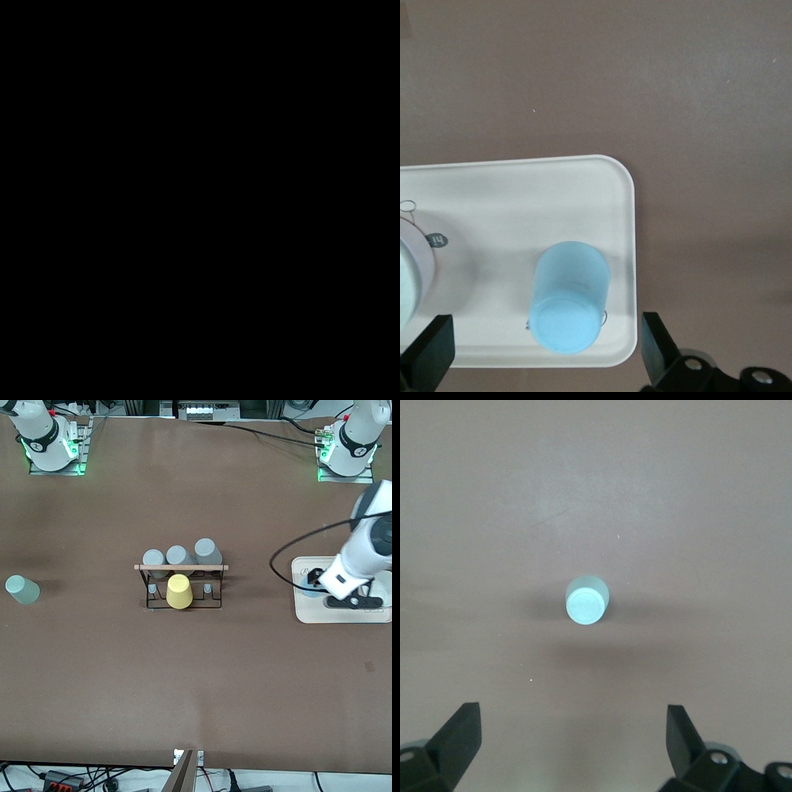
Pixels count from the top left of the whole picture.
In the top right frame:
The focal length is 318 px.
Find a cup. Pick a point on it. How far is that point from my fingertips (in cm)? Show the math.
Where the fingertips would meet: at (549, 319), depth ≈ 16.4 cm
Cup: at (568, 299), depth ≈ 22.7 cm
Forward = object depth - fingertip depth = 22.7 - 16.4 = 6.3 cm
Right of the fingertips ≈ 1.0 cm
Down from the fingertips ≈ 0.9 cm
Straight-line distance = √(forward² + right² + down²) = √(6.3² + 1.0² + 0.9²) = 6.4 cm
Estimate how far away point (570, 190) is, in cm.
30.0
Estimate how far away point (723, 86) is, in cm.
27.2
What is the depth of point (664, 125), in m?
0.283
